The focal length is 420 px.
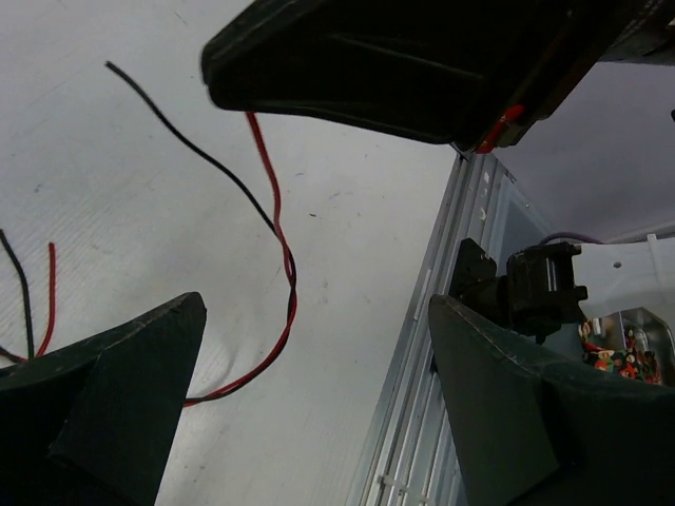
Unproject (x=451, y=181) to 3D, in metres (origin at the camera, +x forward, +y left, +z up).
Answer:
(0.600, -0.177, 0.109)

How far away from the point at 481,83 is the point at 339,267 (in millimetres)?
311

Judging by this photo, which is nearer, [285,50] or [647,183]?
[285,50]

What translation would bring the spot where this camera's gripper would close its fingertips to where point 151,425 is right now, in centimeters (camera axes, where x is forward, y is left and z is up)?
(-4.0, 4.2, -2.8)

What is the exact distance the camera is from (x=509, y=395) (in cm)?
8.3

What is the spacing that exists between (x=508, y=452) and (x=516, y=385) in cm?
1.5

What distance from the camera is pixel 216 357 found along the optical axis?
329mm

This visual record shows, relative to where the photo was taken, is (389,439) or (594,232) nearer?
(389,439)

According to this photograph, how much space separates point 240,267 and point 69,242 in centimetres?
13.1

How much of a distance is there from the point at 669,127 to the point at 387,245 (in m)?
0.428

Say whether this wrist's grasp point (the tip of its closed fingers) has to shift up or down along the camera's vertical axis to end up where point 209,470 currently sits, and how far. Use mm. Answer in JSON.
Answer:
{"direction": "down", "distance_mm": 141}

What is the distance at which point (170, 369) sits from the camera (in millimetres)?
122

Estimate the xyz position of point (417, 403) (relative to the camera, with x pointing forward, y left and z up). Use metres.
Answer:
(0.439, -0.093, -0.155)

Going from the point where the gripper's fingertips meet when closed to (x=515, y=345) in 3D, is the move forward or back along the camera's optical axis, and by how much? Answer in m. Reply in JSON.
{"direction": "back", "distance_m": 0.054}

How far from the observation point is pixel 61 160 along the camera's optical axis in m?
0.303

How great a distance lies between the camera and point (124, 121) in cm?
34.0

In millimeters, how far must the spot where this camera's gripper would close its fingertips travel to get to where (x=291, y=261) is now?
250

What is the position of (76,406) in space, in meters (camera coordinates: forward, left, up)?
(0.078, 0.048, -0.029)

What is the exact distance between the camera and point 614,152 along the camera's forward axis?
0.605 meters

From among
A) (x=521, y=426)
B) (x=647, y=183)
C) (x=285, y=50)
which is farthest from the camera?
(x=647, y=183)

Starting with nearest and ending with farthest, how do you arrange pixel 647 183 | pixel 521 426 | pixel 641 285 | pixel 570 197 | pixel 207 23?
pixel 521 426 < pixel 641 285 < pixel 207 23 < pixel 647 183 < pixel 570 197

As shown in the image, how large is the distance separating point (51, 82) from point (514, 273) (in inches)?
18.03

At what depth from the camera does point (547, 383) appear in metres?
0.071

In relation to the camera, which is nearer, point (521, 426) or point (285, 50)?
point (521, 426)

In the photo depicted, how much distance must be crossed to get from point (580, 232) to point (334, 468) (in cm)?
62.4

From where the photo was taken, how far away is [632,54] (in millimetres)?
147

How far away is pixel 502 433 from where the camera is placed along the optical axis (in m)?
0.087
